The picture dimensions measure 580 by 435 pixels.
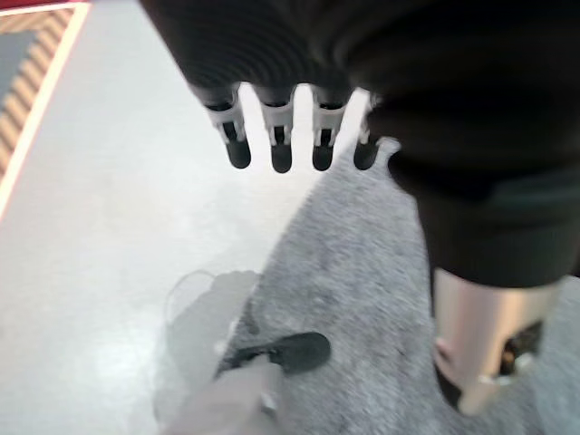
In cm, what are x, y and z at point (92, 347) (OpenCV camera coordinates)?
(-40.1, 22.4, 56.3)

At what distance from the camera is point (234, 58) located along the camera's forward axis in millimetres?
67

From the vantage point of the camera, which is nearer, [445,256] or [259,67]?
[259,67]

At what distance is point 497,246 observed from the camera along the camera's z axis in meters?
0.082

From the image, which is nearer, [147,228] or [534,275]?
[534,275]

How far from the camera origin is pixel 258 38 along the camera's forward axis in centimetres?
6.1

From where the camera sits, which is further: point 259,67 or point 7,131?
point 7,131

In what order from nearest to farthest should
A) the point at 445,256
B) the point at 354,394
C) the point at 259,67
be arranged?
the point at 259,67
the point at 445,256
the point at 354,394

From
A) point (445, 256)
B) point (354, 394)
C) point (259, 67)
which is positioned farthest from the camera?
point (354, 394)

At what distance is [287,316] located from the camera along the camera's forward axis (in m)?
0.599

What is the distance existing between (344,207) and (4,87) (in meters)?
0.959

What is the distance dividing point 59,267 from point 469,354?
75.8 centimetres

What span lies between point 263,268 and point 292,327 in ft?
0.459

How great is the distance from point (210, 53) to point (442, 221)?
0.218 ft

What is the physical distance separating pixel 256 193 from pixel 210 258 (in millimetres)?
188

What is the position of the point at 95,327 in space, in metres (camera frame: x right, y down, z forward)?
(-0.404, 0.189, 0.575)

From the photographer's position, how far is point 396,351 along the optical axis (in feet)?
1.924

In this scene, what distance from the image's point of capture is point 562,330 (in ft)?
2.035

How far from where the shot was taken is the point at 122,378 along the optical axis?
1.803 feet

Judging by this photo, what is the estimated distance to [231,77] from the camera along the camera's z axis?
0.076 m

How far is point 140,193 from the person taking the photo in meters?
0.669

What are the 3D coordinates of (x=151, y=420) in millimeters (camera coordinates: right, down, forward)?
(-269, 349, 531)

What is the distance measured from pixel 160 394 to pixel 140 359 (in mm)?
79
